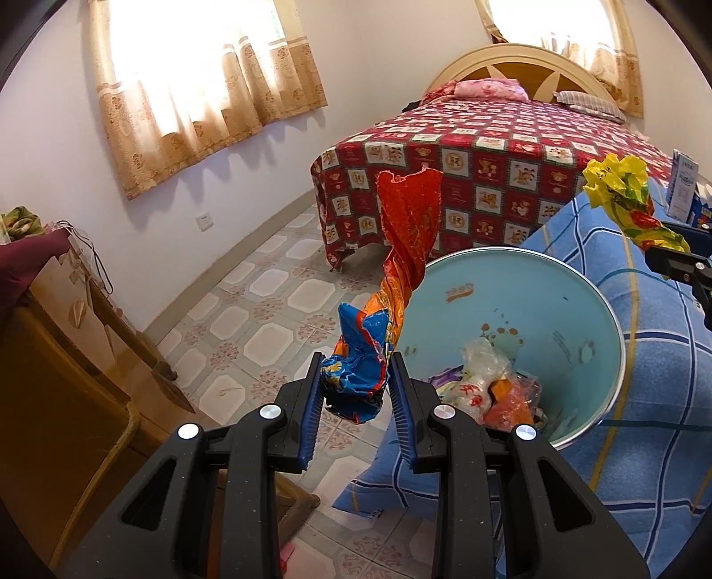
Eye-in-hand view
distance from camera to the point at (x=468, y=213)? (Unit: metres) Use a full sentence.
Relative to the camera, the point at (x=468, y=213) sits at a depth of 0.758 m.
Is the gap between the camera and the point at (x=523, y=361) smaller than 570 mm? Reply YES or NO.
YES
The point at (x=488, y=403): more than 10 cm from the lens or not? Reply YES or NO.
YES
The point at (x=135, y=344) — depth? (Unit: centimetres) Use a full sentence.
The camera sees the point at (x=135, y=344) at a depth of 80.7 cm.
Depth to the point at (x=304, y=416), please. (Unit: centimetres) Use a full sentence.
The distance between the lens and the point at (x=304, y=416) is 7.6 cm.
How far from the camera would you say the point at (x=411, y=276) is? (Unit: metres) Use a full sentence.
The point at (x=411, y=276) is at a depth of 0.148 m.
